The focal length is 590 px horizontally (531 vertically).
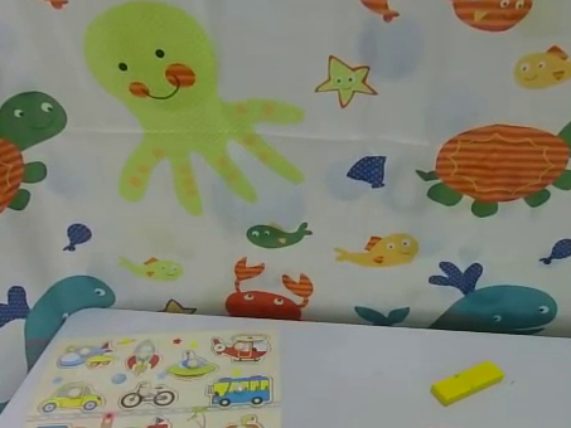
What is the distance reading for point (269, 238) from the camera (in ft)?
2.601

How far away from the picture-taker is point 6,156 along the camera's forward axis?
2.291ft

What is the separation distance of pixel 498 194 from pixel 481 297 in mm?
186

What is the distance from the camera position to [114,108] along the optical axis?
699 millimetres

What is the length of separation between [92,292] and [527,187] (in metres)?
0.607

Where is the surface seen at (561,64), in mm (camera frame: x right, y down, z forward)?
(281, -167, 610)

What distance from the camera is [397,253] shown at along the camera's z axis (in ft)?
2.549

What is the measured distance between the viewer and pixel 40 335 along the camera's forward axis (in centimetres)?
81.6

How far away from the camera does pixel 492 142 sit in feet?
2.199

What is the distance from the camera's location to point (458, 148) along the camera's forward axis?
2.225 ft

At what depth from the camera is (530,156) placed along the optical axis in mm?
671

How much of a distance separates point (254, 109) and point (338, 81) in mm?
101

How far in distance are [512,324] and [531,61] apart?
0.411 m

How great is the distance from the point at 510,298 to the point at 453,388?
19.5cm

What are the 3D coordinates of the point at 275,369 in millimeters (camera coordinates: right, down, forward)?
(-13, 221, 735)

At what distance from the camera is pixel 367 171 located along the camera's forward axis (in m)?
0.708

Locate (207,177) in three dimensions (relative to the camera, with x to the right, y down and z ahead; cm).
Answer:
(-9.4, -4.8, 74.5)
